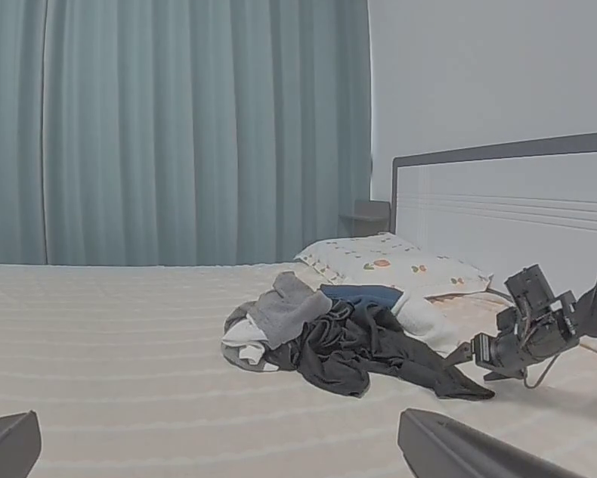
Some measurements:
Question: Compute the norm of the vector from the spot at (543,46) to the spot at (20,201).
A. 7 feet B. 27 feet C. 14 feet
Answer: A

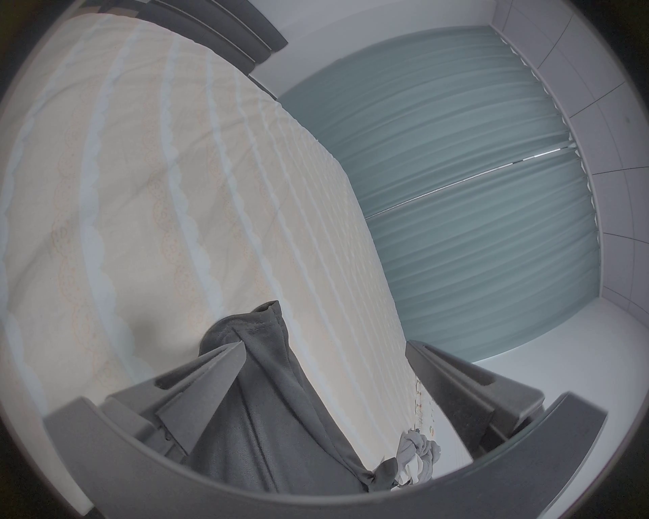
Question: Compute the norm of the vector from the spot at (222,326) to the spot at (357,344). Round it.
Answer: 1 foot

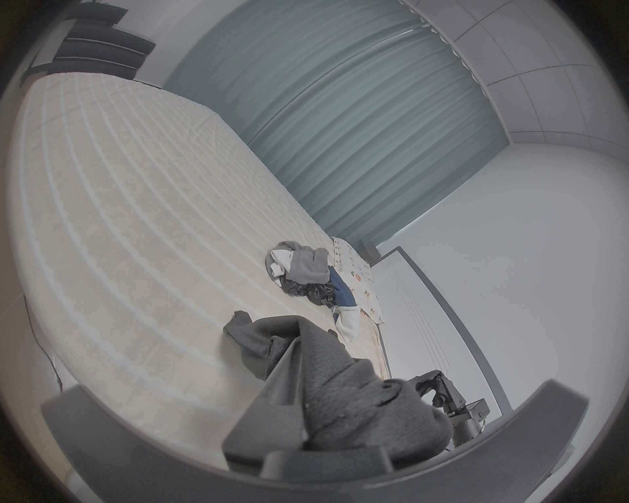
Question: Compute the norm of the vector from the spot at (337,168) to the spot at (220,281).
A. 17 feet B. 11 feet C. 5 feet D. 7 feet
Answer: C

